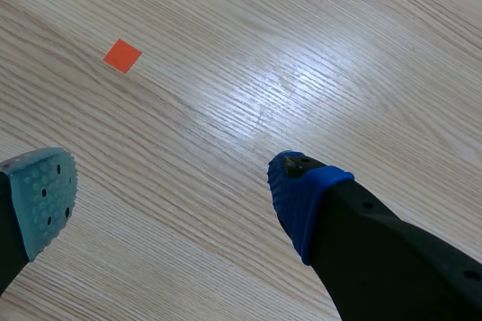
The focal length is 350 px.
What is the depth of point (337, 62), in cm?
28.0
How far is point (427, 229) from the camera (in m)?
0.273
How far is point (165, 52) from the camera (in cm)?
26.1
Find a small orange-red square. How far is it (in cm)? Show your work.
Location: (122, 56)
Endpoints: (110, 48), (133, 64)
Apparent size = √((133 - 110)² + (64 - 48)²) = 28 px
Real size ≈ 2.0 cm
Distance from the camera = focal length · real size / apparent size = 350 · 2.0 / 28 = 25.0 cm
